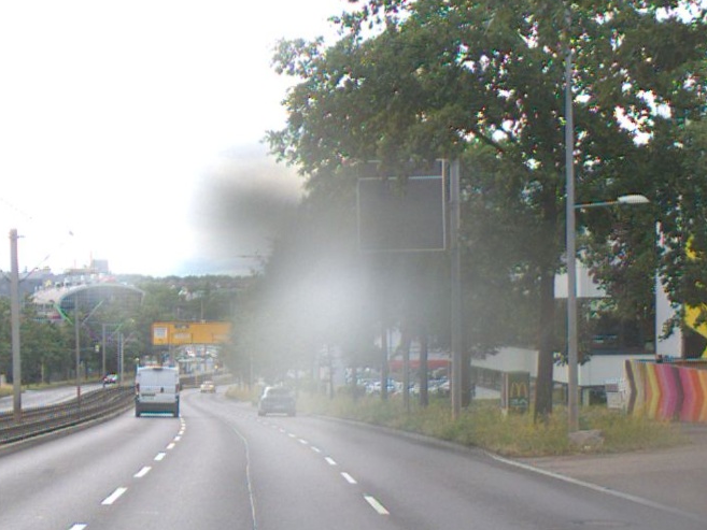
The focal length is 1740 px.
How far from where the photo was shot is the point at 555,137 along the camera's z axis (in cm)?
3754

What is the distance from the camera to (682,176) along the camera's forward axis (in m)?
36.9

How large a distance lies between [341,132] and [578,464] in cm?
1083

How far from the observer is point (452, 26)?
115 feet

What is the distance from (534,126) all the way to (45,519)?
21340mm

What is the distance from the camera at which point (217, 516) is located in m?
19.0

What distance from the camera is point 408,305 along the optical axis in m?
61.9

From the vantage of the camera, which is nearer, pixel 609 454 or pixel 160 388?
pixel 609 454

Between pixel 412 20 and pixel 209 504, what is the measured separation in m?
16.0

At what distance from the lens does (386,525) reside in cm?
1791

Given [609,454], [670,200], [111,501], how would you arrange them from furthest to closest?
[670,200]
[609,454]
[111,501]

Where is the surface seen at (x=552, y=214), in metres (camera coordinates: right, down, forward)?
(4.45, -1.06, 39.35)

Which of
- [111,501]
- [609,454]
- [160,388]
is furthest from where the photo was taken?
[160,388]

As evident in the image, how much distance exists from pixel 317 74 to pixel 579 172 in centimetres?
591

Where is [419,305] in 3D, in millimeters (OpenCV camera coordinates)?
(2170, 1312, 58190)

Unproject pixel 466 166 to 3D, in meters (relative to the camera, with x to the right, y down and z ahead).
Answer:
(3.24, -2.69, 50.52)

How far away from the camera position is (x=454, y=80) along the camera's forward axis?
37479 mm

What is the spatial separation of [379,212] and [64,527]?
3149 cm

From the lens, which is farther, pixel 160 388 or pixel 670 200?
pixel 160 388

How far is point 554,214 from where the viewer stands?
39392 millimetres

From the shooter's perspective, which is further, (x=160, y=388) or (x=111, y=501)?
(x=160, y=388)

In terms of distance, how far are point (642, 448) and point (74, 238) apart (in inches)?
1626

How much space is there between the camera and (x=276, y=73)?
36443mm
